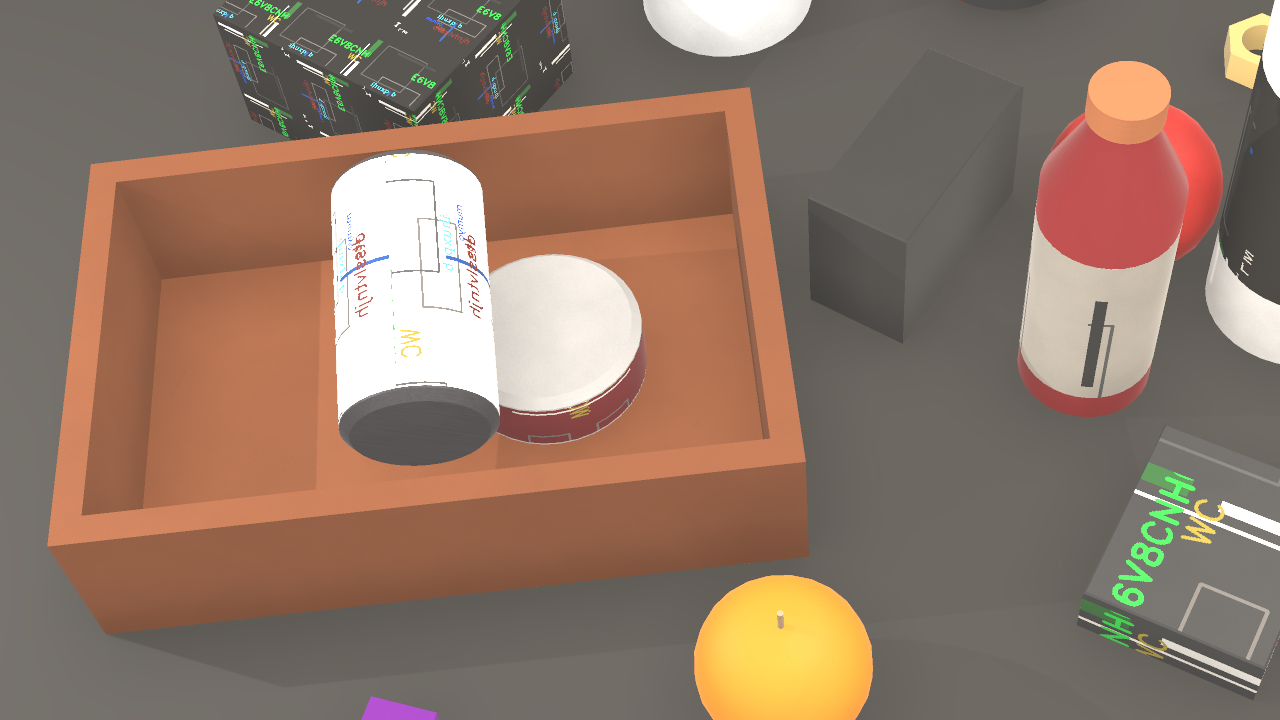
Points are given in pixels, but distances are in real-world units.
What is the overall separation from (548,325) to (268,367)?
0.139 metres

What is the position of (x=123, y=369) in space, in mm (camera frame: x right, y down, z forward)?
(-226, 4, 858)

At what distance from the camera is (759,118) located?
3.177 feet

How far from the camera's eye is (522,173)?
0.896 meters

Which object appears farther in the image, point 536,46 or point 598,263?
point 536,46

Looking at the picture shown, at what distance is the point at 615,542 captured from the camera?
0.803 metres

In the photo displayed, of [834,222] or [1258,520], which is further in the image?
[834,222]

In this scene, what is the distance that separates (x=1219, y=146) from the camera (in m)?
0.933

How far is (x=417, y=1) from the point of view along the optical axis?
928 millimetres

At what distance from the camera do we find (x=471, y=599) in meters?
0.827

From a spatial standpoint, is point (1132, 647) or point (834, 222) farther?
point (834, 222)

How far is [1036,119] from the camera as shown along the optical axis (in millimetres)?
952

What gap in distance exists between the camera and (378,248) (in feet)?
2.658

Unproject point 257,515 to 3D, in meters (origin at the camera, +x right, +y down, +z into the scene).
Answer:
(-0.151, 0.061, 0.771)

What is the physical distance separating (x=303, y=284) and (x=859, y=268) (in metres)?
0.265

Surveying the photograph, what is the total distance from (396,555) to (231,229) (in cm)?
20.3

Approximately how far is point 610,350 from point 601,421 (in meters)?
0.033
